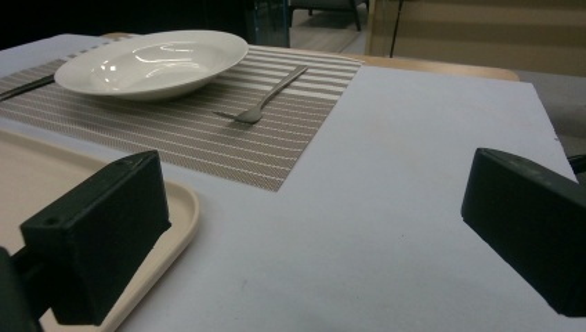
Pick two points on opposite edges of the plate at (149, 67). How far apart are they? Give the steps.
Real size ≈ 19.5 cm
Edge pixels: (55, 77), (242, 57)
Size in the image = √((242 - 55)² + (77 - 57)²) = 188 px
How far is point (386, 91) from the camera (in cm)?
33.4
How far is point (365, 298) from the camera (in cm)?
14.9
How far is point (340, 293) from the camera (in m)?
0.151
